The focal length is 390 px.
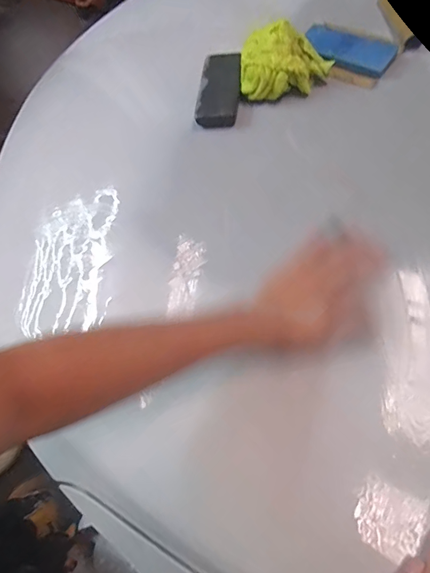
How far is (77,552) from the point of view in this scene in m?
0.603

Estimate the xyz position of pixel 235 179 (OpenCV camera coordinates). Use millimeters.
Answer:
(29, -151, 555)

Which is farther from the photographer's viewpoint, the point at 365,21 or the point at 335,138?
the point at 365,21

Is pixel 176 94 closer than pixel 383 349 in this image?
No

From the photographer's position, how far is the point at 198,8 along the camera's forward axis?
912mm

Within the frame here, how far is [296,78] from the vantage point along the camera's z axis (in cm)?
55.6

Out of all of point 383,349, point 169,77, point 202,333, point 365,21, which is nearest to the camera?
point 202,333

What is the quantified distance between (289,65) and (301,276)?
30.2 centimetres

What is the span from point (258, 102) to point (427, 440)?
493 mm

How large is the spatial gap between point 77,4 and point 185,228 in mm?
1887

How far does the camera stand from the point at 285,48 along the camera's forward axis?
545 mm

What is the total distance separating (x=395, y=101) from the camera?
549mm

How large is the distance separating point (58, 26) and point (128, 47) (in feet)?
4.326

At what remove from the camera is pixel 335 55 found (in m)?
0.568

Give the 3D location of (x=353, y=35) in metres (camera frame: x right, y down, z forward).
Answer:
(0.211, -0.382, 0.597)

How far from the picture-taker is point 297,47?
557 mm

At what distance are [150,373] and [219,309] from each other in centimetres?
8.9

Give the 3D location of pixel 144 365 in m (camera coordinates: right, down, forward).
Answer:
(-0.063, 0.070, 0.348)

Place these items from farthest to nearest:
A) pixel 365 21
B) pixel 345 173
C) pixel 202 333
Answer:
pixel 365 21
pixel 345 173
pixel 202 333

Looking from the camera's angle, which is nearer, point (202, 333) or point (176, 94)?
point (202, 333)

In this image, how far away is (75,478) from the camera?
50.6 cm

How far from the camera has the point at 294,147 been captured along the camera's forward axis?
562 millimetres

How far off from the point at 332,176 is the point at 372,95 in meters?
0.133
